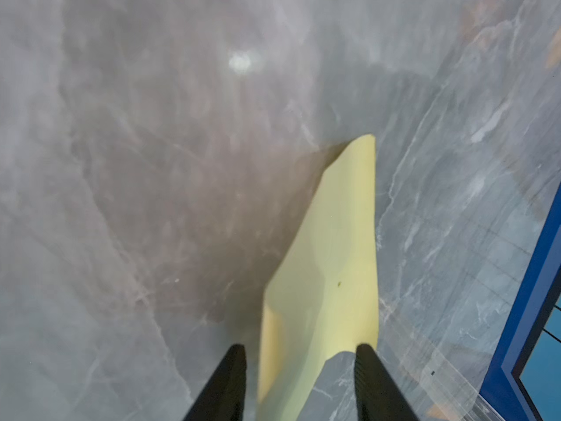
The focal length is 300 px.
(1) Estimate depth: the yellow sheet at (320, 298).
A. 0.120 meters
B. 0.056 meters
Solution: A
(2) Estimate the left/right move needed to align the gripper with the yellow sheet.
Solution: 0.007 meters right
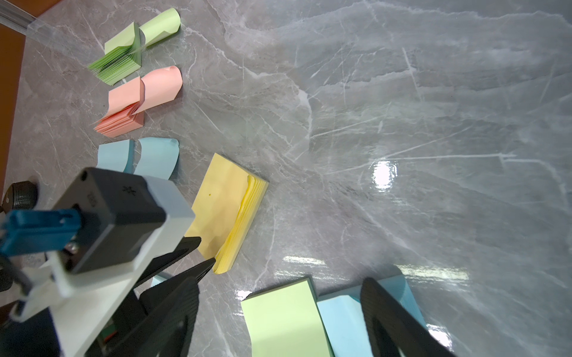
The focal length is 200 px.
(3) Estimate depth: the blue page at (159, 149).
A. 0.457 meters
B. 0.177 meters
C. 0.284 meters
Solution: C
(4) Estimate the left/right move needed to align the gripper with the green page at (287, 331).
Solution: 0.006 meters right
